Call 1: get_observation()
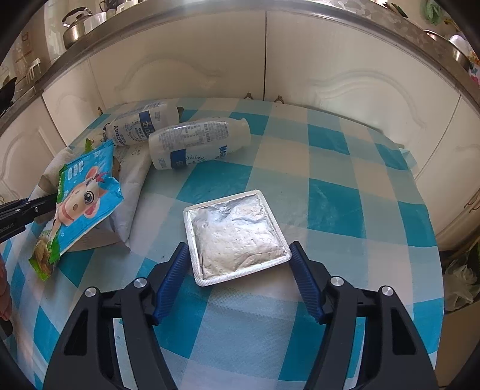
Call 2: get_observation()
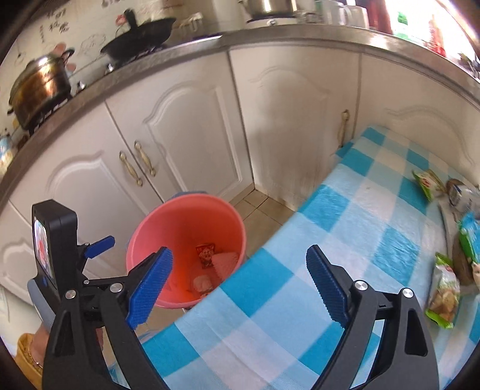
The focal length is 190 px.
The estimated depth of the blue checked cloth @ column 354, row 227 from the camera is 0.17 metres.
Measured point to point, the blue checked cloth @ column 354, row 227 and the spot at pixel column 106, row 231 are 0.65 metres apart.
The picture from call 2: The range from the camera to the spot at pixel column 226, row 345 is 0.12 metres.
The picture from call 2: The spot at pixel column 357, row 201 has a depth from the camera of 0.19 metres.
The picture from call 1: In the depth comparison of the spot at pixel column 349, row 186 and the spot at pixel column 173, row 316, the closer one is the spot at pixel column 173, row 316.
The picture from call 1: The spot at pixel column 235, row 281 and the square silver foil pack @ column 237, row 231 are 0.03 metres apart.
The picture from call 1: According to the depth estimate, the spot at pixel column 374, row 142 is 0.22 metres from the camera.
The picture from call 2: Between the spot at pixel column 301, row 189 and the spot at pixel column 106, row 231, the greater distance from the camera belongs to the spot at pixel column 301, row 189.
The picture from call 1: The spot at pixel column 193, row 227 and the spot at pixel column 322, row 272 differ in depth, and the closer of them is the spot at pixel column 322, row 272.
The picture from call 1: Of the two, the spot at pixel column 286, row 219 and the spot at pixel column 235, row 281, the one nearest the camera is the spot at pixel column 235, row 281.
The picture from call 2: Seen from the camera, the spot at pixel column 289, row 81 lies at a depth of 0.41 metres.
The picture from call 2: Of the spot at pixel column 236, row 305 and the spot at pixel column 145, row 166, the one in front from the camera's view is the spot at pixel column 236, row 305.
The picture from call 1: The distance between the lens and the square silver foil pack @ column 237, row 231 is 0.12 metres.
